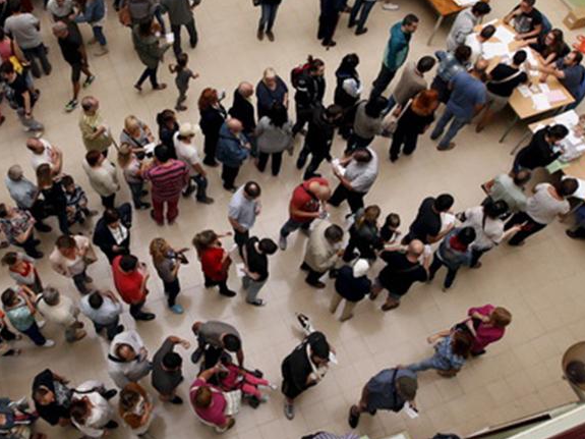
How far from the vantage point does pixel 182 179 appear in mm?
6351

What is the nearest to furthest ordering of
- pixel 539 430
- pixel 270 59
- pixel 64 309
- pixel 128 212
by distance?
1. pixel 539 430
2. pixel 64 309
3. pixel 128 212
4. pixel 270 59

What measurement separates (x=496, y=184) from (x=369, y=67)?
3060 millimetres

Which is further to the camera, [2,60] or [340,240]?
[2,60]

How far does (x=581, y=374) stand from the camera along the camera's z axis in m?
3.91

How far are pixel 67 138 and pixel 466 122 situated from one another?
534 cm

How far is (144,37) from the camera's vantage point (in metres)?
7.16

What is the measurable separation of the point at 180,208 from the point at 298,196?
5.91ft

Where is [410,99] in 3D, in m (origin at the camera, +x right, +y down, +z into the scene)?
(1.47, -1.50, 7.32)

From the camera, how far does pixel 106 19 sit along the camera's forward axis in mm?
8833

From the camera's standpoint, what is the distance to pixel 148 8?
7.41 metres

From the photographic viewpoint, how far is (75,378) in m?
6.10

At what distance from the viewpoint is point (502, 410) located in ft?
21.1

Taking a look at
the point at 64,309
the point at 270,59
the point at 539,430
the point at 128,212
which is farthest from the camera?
the point at 270,59

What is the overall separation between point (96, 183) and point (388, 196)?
3683 mm

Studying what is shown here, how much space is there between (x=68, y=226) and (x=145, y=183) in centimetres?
105

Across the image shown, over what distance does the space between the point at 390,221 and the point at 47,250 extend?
4.02 m

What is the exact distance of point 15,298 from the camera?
5.37m

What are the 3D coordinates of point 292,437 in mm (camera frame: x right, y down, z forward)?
(-10, 2188, 6017)

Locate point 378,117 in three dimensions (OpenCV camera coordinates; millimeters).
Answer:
(1001, -1191, 6816)

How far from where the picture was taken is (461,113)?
7.49 metres

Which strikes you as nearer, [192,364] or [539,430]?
[539,430]

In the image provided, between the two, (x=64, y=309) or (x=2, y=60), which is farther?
(x=2, y=60)
